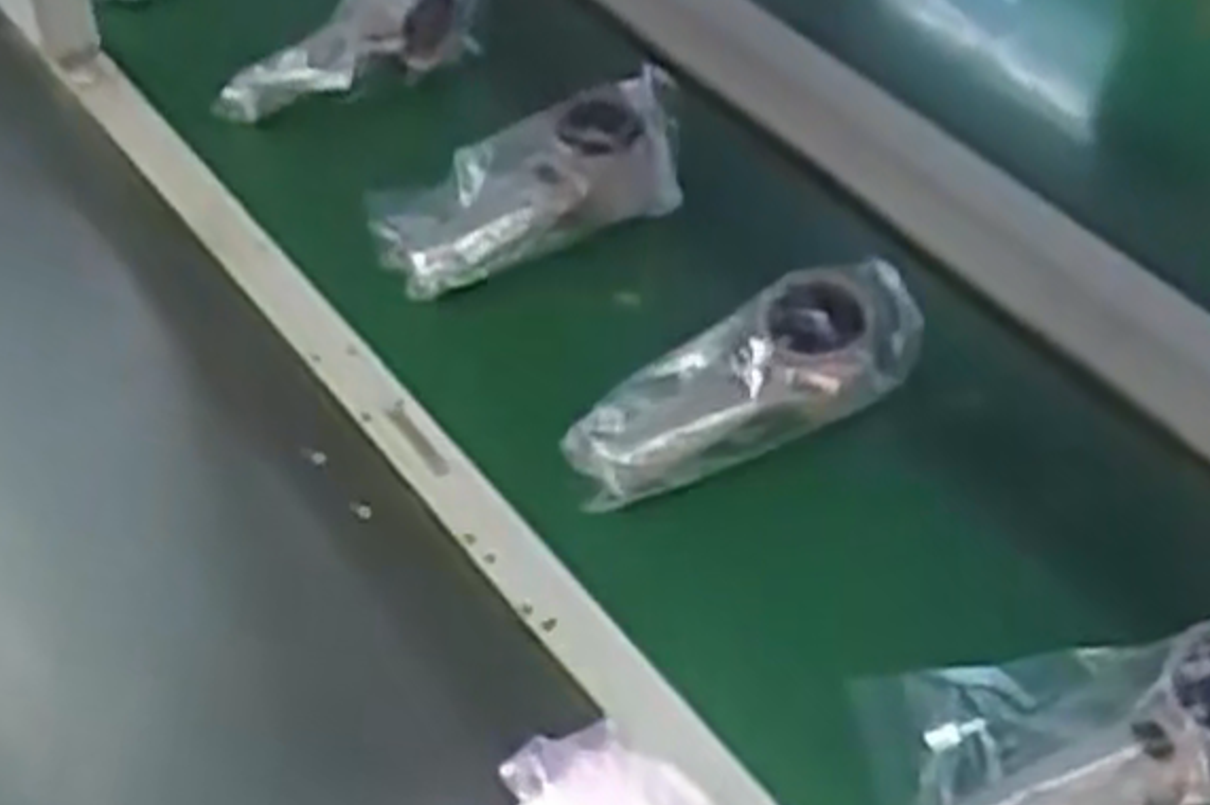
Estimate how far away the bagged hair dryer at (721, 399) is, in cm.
81.0
